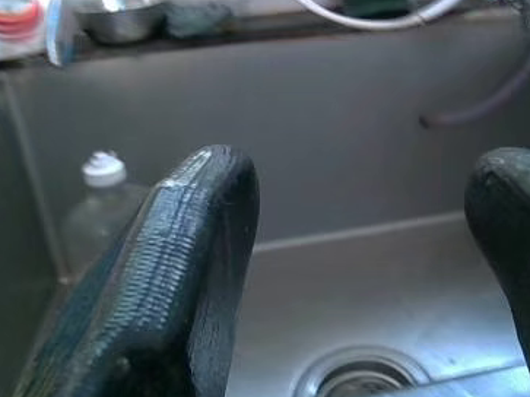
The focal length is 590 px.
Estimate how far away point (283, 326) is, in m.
0.512
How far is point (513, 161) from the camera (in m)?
0.090
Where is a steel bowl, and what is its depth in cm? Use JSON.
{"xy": [127, 16], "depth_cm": 49.6}
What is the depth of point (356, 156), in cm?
58.0
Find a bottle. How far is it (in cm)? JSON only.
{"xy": [95, 224], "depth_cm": 44.5}
